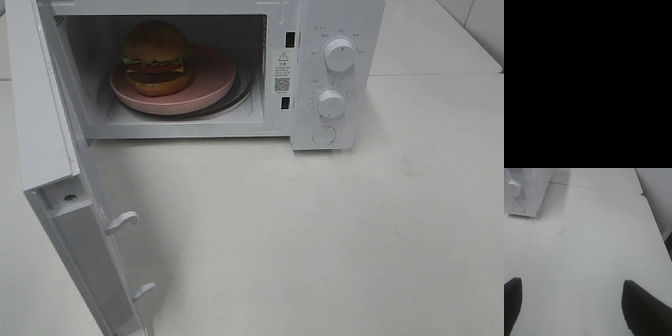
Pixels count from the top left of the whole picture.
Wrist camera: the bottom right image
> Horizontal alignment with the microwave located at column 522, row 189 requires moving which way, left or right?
Left.
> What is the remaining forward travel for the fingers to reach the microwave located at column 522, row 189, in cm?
37.3 cm.
